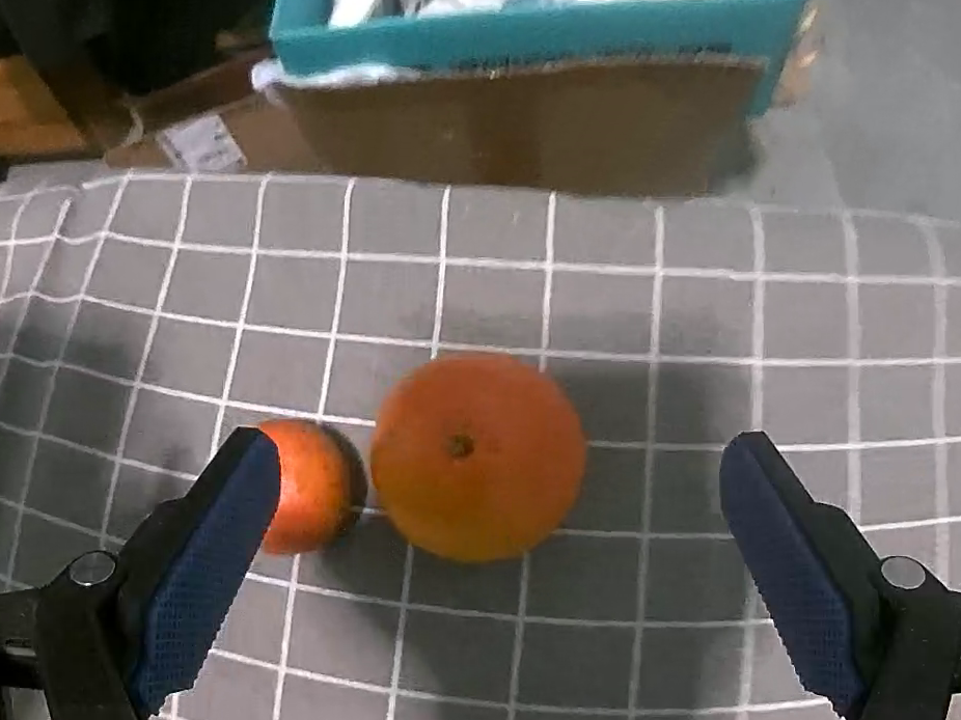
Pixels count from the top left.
If you listed the objects in the order a Hebrew reader scans a line, which comes last, the large orange at <478, 445> or the small orange at <311, 510>?
The small orange.

Does the large orange at <478, 445> sit sideways between the small orange at <311, 510> and the image's right edge?
Yes.

